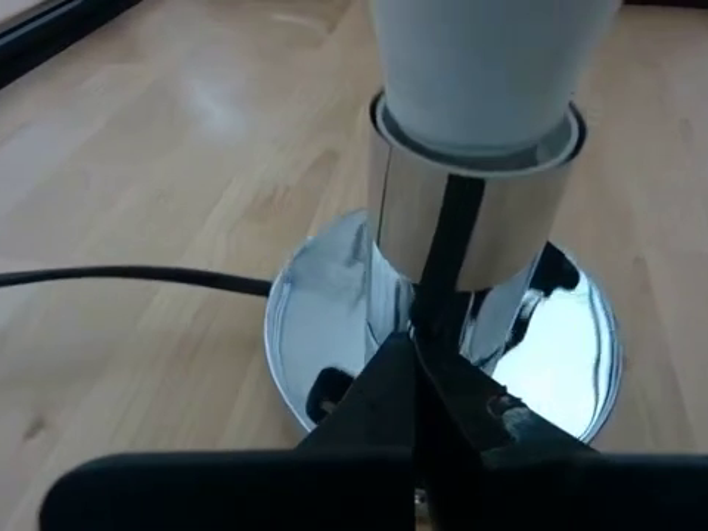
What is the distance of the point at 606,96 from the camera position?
0.270 m

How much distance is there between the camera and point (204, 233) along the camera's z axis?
0.637 ft

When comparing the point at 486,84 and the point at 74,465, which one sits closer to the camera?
the point at 486,84

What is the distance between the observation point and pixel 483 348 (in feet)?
0.366

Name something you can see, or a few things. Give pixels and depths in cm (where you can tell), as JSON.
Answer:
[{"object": "socket", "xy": [477, 221], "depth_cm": 8.0}, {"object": "black cord", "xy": [70, 273]}, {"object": "round chrome disc", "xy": [320, 319], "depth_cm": 14.2}]

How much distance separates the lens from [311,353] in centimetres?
13.5

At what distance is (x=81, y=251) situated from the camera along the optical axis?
188 mm

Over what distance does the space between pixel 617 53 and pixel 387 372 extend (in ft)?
1.077

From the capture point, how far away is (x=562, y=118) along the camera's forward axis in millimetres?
77

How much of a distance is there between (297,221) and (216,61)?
17.1 cm

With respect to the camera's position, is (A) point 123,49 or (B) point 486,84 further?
(A) point 123,49

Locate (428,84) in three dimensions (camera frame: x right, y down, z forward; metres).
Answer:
(0.011, -0.026, 0.069)

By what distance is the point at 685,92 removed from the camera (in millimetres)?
273

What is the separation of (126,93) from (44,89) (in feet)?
0.165

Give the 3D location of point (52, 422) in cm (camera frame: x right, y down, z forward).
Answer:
(-8.7, 4.5, 13.9)

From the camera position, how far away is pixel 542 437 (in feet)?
0.199

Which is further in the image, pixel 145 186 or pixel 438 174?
pixel 145 186

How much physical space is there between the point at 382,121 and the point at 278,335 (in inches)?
3.07
